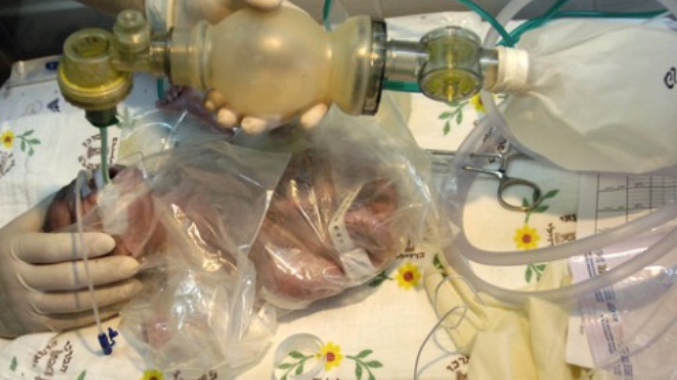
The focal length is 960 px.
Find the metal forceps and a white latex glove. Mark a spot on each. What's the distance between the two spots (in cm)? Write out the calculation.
Metal forceps: pixel (506, 179), depth: about 76.8 cm
White latex glove: pixel (26, 281), depth: about 73.8 cm
Offset across the image: about 38.4 cm
Depth offset = 76.8 - 73.8 = 3.0 cm
Total distance = sqrt(offset across the image^2 + depth offset^2) = sqrt(38.4^2 + 3.0^2) = 38.5 cm
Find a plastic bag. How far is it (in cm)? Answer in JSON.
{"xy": [254, 230], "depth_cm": 71.1}
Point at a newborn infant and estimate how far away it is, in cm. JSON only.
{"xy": [284, 241], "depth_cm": 72.3}
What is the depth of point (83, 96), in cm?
61.5
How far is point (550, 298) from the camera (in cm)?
70.6
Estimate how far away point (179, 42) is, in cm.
62.0
